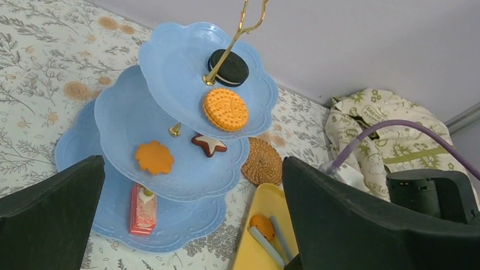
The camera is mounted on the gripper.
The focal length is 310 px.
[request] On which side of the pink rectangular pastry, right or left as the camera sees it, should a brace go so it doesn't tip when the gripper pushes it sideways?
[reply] left
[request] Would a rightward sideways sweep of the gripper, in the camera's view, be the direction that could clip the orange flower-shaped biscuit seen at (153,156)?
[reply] no
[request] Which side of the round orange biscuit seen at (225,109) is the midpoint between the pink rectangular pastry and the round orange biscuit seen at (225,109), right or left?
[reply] left
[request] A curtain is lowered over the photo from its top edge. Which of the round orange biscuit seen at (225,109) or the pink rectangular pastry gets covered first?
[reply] the round orange biscuit
